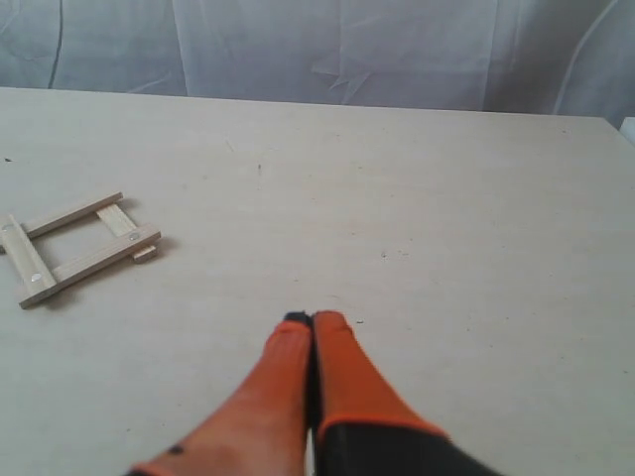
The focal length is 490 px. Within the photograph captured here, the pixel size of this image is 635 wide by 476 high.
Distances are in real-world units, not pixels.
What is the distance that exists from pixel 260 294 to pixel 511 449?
0.192 metres

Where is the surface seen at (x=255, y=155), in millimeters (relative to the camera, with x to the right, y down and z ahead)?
(-68, -71, 550)

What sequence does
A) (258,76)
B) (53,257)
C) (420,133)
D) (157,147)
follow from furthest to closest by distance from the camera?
(258,76)
(420,133)
(157,147)
(53,257)

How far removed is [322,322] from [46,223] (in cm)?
38.6

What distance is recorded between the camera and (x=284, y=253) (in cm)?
41.0

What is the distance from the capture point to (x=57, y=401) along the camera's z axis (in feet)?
0.962

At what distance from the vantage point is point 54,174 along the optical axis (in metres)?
0.504

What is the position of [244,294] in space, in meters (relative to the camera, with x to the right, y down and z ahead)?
(-0.054, 0.057, 0.369)

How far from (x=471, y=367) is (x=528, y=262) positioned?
0.131 m

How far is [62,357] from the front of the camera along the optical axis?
0.319 m

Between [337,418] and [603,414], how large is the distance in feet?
0.965

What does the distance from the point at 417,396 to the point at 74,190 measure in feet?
1.216

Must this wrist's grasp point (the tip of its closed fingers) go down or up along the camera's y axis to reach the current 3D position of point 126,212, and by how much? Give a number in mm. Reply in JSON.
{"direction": "up", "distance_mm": 37}

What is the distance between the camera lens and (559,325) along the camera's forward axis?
0.354 meters

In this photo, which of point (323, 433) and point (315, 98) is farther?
point (315, 98)

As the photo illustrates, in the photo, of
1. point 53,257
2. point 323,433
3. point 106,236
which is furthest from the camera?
point 106,236

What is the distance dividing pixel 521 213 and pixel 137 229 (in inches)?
13.80

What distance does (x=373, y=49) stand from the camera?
72.3cm

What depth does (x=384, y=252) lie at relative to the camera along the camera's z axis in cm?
41.4

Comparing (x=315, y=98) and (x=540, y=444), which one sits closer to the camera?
(x=540, y=444)

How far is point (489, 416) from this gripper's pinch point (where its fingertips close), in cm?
21.9

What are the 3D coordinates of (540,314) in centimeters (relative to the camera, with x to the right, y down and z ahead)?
(16.5, 7.1, 36.2)

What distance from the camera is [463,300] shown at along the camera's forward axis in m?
0.370

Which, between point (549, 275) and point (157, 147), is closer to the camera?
point (549, 275)

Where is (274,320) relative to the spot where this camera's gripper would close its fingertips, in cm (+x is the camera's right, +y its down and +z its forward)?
(-2.9, 4.1, 22.9)

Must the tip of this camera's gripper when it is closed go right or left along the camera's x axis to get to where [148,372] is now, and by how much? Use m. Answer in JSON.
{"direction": "left", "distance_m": 0.106}

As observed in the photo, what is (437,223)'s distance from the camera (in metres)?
0.451
